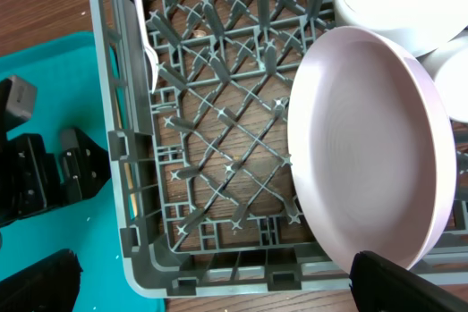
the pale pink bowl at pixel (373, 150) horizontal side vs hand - right
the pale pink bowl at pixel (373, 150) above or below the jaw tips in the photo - above
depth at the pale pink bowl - 8.5 inches
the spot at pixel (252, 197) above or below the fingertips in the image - above
